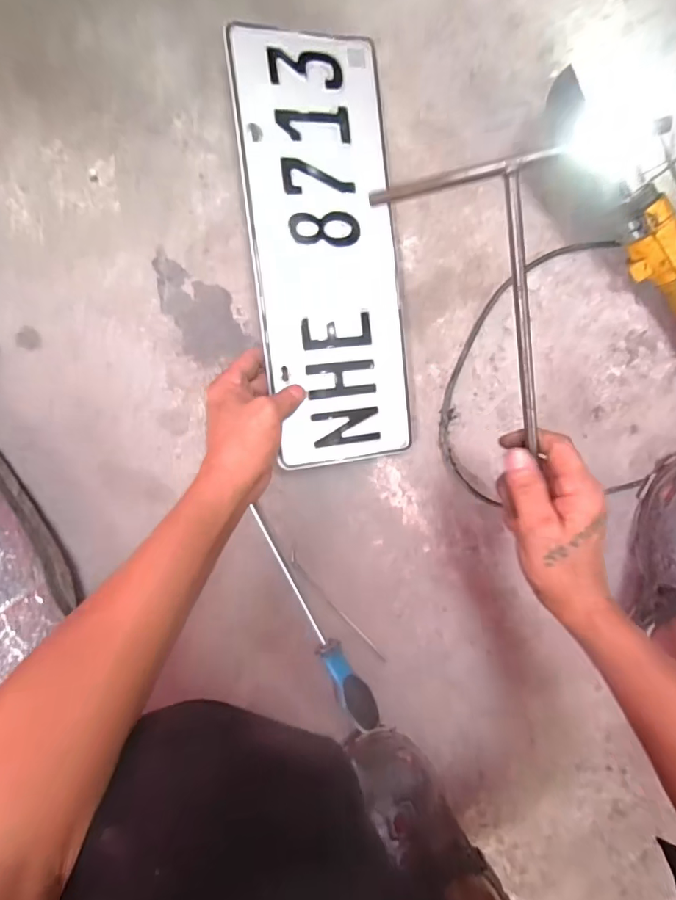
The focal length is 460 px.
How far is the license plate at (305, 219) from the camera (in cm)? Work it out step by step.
Edges: (291, 30), (341, 464)
Actual size ≈ 40.6 cm
Size in pixels = √((341 - 291)² + (464 - 30)²) = 437 px
Depth = focal length × actual size / size in pixels = 460 × 40.6 / 437 = 42.7 cm
